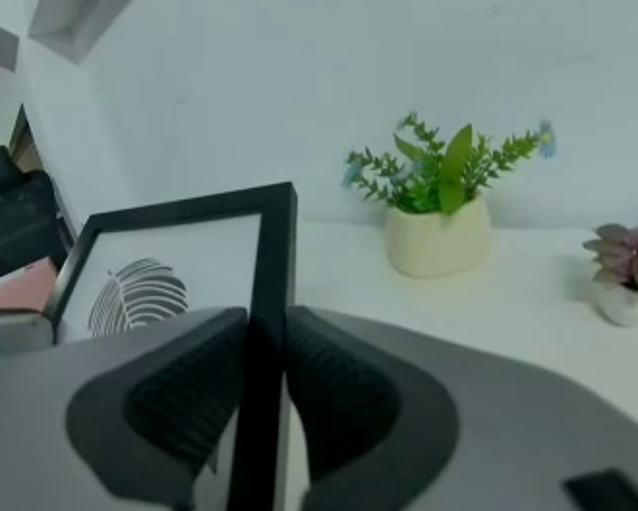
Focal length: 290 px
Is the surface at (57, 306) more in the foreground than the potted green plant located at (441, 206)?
Yes.

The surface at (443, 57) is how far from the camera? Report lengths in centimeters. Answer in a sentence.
From where the picture was taken, the surface at (443, 57) is about 29.5 centimeters away.

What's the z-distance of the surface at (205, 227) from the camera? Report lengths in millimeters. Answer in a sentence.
Measured from the camera, the surface at (205, 227) is 144 millimeters away.

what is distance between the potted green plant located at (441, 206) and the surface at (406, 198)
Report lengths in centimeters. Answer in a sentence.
Taking depth into account, the potted green plant located at (441, 206) and the surface at (406, 198) are 5.0 centimeters apart.

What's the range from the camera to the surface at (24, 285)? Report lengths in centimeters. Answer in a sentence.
Seen from the camera, the surface at (24, 285) lies at a depth of 77.2 centimeters.

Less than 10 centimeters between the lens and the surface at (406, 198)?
No.

